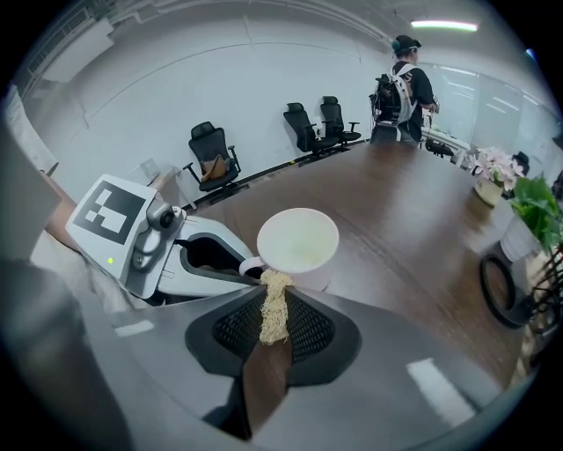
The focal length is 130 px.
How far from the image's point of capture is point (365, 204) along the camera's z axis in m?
0.266

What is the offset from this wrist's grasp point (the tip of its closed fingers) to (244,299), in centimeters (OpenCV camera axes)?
(-1.7, -0.1, -2.5)

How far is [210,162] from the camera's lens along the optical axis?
1421 millimetres

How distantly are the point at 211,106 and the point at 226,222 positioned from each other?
6.876 feet

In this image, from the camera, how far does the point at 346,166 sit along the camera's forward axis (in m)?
0.405

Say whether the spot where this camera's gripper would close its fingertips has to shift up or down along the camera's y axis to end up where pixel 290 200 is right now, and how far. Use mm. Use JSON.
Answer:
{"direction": "up", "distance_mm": 106}

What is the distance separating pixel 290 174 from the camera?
0.429m

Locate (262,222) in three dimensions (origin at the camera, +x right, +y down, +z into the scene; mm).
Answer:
(-38, 1, 289)

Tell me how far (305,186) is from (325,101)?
8.794 ft

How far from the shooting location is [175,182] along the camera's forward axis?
1696mm

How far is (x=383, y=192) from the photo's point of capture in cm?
28.2

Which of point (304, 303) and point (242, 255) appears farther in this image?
point (242, 255)

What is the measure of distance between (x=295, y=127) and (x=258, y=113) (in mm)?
609

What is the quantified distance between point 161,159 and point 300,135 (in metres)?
2.127

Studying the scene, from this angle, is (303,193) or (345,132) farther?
(345,132)

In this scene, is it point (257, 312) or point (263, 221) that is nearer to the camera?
point (257, 312)

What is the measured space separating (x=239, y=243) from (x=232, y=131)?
7.135ft

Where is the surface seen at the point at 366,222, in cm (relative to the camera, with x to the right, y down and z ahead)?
(16.8, 0.1, 23.3)

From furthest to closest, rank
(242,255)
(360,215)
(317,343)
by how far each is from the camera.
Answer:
(360,215), (242,255), (317,343)

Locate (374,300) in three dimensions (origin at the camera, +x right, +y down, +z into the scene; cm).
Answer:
(12.5, 10.5, 14.0)

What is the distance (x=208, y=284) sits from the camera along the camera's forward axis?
111 millimetres

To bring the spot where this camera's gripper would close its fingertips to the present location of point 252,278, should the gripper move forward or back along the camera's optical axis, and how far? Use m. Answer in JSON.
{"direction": "forward", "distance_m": 0.029}

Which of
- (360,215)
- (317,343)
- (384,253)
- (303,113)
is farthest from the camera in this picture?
(303,113)

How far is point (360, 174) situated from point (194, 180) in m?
2.237

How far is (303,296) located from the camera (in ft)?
0.286

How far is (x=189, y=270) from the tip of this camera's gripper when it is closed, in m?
0.080

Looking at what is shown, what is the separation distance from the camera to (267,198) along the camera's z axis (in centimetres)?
35.2
